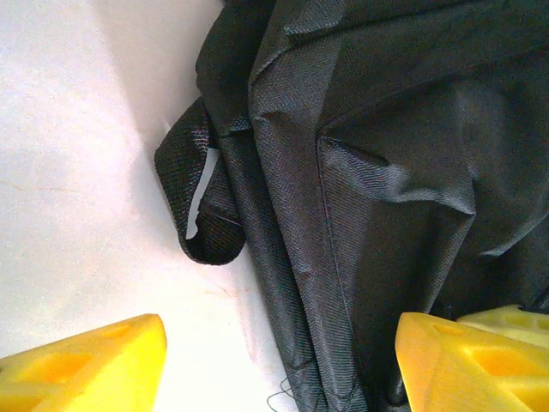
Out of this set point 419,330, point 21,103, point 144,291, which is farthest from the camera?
point 144,291

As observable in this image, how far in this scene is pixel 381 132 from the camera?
0.468ft

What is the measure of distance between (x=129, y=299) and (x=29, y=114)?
0.260 ft

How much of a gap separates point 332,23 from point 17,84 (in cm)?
11.4

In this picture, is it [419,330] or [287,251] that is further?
[287,251]

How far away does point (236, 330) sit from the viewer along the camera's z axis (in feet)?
0.571

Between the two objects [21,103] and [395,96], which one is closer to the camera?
[21,103]

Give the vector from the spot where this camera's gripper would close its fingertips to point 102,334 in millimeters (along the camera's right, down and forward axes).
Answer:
(-42, -5, -15)

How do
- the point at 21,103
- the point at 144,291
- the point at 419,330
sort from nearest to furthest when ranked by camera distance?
the point at 419,330 → the point at 21,103 → the point at 144,291

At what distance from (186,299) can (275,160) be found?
8.1 cm

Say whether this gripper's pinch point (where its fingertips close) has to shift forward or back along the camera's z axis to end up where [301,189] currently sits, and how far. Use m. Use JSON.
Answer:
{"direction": "forward", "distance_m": 0.038}

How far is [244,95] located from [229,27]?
0.098ft

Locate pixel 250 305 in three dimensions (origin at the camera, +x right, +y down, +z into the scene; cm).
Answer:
(-1.3, 5.3, 17.8)

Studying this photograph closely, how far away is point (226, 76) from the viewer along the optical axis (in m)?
0.129

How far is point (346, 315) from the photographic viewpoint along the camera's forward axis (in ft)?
0.510

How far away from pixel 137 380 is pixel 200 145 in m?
0.082

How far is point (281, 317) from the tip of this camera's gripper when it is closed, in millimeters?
62

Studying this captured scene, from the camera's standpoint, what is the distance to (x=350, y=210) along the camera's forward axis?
0.486 ft

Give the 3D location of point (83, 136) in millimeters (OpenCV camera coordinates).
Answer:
(-73, -27, 128)

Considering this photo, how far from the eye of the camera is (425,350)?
7.7cm

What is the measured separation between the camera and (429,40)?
0.527 feet

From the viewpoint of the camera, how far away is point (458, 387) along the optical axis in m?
0.064

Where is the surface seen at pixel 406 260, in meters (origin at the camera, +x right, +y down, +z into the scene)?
(0.066, 0.028, 0.169)

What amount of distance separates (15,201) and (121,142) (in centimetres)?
4.2

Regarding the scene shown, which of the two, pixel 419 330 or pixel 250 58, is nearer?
pixel 419 330

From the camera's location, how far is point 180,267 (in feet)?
0.506

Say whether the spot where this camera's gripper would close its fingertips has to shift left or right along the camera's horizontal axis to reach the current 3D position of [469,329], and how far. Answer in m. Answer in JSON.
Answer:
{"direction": "right", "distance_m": 0.045}
